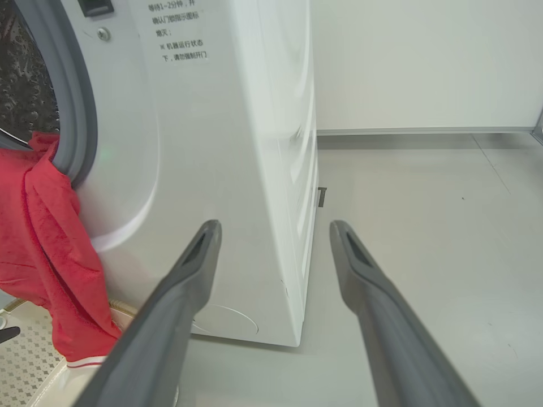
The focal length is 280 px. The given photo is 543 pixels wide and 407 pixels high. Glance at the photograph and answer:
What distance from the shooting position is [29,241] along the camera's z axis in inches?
9.87

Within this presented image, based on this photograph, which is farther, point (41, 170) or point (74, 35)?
point (41, 170)

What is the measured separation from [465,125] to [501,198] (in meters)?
0.207

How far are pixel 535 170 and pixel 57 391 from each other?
0.988 meters

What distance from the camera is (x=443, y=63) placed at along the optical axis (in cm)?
61.3

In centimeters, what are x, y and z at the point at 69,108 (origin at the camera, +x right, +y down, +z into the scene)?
(-14.3, -6.7, 19.7)

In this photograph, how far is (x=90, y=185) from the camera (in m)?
0.247

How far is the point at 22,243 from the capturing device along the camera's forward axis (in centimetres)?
26.0

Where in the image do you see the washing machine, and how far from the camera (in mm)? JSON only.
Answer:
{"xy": [219, 141], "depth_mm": 180}

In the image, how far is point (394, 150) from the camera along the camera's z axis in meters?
0.757

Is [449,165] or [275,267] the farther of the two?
[449,165]

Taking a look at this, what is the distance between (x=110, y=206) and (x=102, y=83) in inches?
4.62

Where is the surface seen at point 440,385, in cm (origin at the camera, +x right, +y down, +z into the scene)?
(3.3, 3.6, 5.2)

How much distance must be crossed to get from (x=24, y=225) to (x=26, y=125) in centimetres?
27.8

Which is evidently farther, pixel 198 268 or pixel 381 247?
pixel 381 247

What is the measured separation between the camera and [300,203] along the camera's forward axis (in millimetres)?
361

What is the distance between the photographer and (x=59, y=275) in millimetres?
272

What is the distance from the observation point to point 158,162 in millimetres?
197
